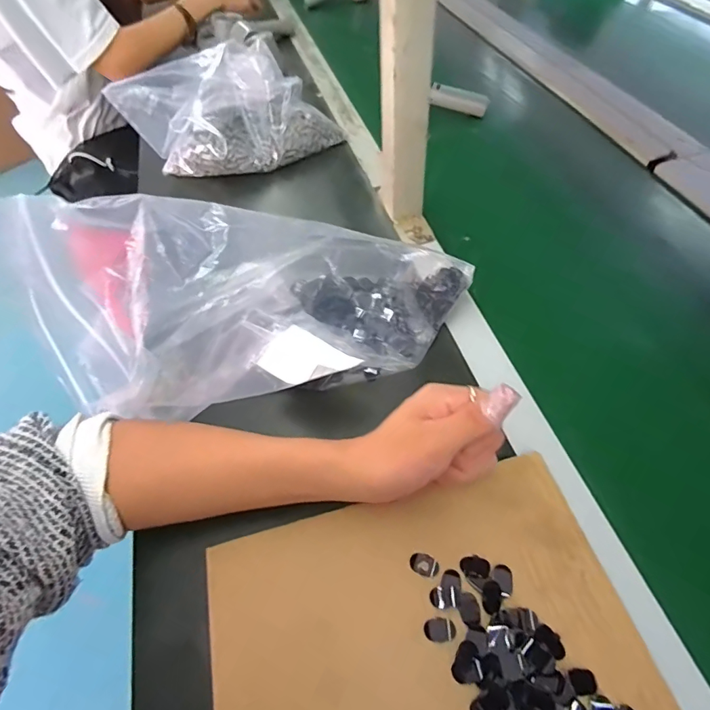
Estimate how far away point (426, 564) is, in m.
0.312
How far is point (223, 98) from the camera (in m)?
0.625
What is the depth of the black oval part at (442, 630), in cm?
29.4
